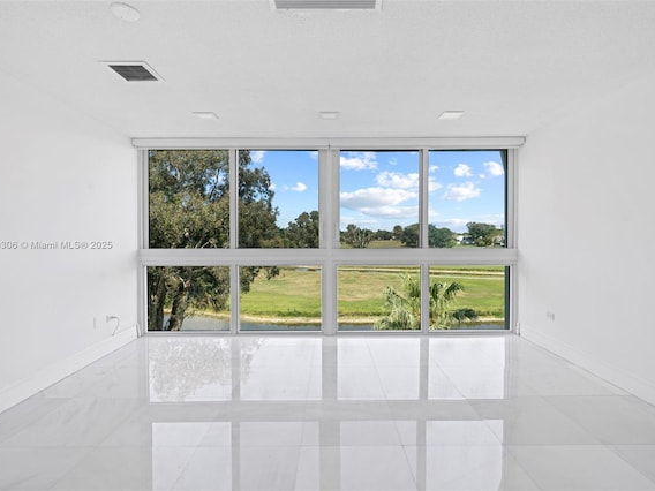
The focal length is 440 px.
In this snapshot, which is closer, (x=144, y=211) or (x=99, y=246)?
(x=99, y=246)

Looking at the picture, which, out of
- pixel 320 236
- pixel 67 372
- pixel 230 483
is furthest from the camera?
pixel 320 236

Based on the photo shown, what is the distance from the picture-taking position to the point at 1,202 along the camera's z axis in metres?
3.55

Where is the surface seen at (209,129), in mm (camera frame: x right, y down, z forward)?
(-1457, -1431, 5399)

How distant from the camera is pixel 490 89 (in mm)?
3924

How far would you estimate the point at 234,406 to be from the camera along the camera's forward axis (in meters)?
3.54

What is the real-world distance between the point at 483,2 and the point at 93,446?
12.1 ft

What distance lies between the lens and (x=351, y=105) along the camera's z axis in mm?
4399

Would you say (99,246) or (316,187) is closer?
(99,246)

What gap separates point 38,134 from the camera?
4.01m

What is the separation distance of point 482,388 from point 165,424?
269 cm

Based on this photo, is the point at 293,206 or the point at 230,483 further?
the point at 293,206

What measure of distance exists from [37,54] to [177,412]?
2.88 m

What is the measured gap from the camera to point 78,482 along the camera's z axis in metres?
2.47

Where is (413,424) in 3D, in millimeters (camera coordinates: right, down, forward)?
(626, 1305, 3164)

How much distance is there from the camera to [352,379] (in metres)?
4.19

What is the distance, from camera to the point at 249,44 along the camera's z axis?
3.04 meters

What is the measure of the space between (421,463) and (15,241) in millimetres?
3625

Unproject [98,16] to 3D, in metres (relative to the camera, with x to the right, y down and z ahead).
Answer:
(-1.40, -1.40, 2.69)

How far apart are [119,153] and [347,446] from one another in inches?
183

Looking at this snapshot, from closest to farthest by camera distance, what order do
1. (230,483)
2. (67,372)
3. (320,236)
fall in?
1. (230,483)
2. (67,372)
3. (320,236)

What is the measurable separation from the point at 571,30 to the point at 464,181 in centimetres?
351

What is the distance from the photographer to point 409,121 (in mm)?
5030
